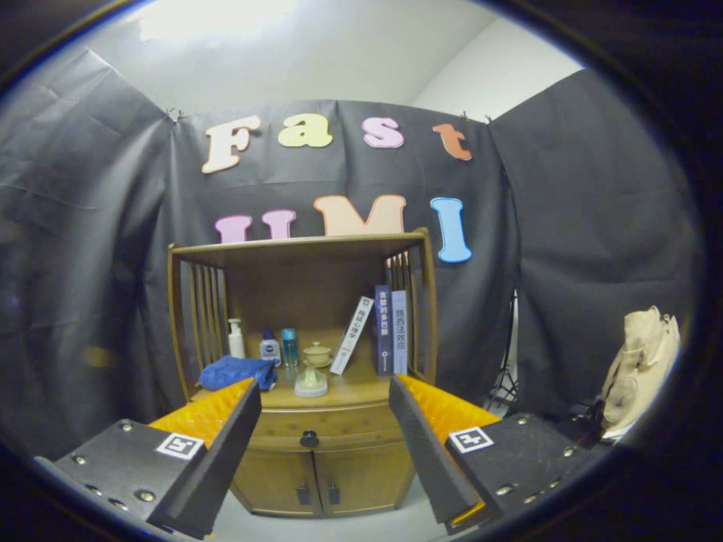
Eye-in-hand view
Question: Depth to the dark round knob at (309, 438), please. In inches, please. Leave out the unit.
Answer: 15.9

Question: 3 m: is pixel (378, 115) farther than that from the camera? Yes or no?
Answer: No

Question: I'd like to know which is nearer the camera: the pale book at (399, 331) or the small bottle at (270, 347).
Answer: pale book

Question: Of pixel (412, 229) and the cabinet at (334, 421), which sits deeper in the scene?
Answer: pixel (412, 229)

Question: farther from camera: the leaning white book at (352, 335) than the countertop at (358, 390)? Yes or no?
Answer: Yes

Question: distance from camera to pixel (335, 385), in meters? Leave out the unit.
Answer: 0.554

